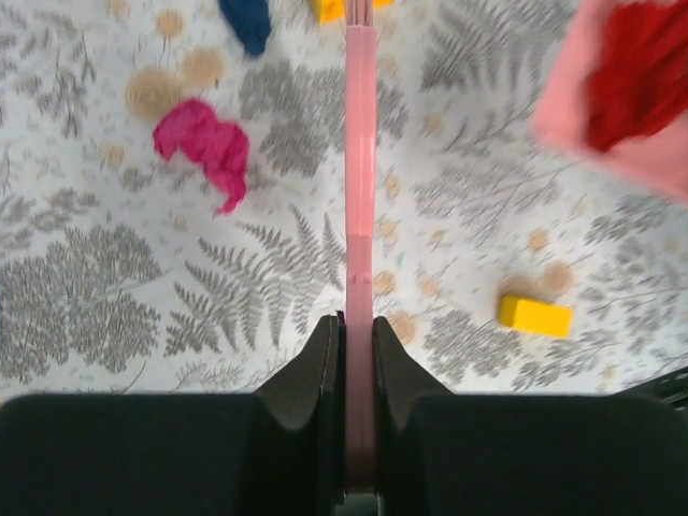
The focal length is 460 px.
Point (x=315, y=282) appears at a camera distance of 0.36 metres.
In terms of distance to the camera, between point (x=14, y=148) and point (x=550, y=238) the larger belongs to point (x=550, y=238).
The camera depth at point (x=135, y=226) is 0.34 metres.
The photo places point (x=190, y=256) at a depth of 0.35 metres.
